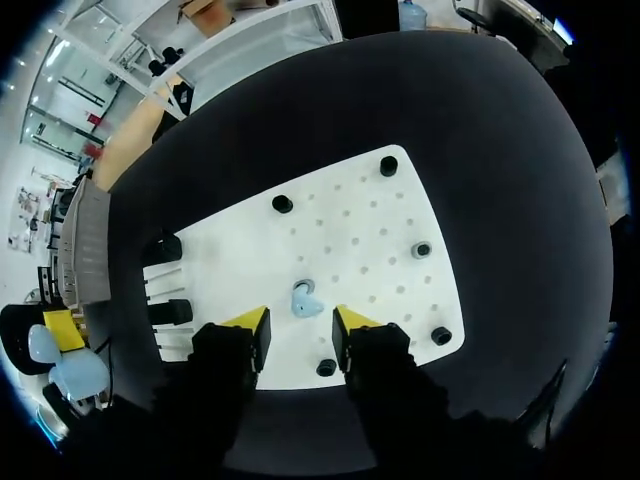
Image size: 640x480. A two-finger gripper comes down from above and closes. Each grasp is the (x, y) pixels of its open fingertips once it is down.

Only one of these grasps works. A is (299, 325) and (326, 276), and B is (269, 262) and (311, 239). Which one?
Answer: A

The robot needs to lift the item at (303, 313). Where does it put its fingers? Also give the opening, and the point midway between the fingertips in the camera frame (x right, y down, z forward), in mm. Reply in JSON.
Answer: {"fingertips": [[285, 305], [337, 285]], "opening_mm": 38, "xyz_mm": [2, 41, 135]}

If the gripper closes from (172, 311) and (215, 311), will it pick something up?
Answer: Yes

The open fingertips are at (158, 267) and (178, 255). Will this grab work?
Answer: No

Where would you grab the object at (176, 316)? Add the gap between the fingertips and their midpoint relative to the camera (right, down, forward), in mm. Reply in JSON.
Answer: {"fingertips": [[188, 272], [192, 343]], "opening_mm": 67, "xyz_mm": [-106, 68, 159]}

